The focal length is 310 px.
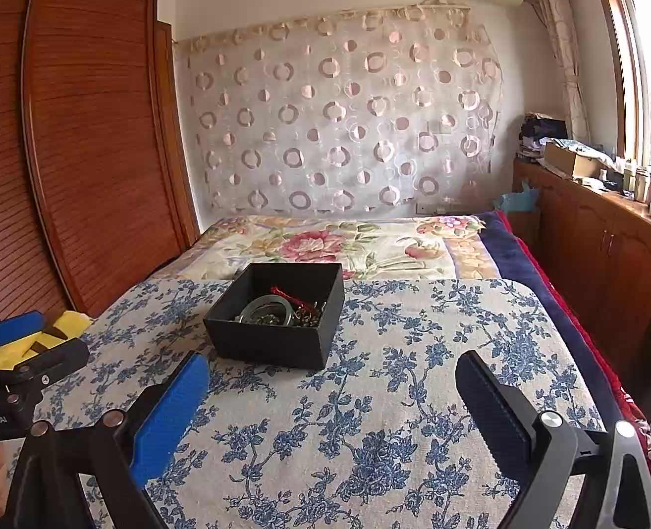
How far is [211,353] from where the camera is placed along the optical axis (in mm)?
332

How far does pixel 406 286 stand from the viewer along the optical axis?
0.414 metres

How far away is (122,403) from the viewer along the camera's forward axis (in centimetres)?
25.8

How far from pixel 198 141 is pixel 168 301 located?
208.0cm

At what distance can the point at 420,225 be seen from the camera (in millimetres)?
1345

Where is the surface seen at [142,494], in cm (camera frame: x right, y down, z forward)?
(-3.8, 4.7, 4.1)

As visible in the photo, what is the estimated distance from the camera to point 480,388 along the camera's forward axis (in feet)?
0.268

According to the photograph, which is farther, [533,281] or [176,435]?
[533,281]

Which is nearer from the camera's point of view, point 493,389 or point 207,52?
point 493,389

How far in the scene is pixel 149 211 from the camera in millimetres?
1172

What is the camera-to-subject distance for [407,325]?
1.126ft

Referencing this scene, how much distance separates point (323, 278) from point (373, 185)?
72.78 inches

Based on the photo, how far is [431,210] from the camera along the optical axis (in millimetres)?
2100

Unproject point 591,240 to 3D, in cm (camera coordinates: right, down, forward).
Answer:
(126.0, -12.2, 103.4)

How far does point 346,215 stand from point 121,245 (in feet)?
5.180

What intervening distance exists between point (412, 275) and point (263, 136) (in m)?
1.605

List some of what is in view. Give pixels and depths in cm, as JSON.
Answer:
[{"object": "dark blue blanket", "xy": [513, 253], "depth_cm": 102.5}]

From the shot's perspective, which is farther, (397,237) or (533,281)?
(397,237)
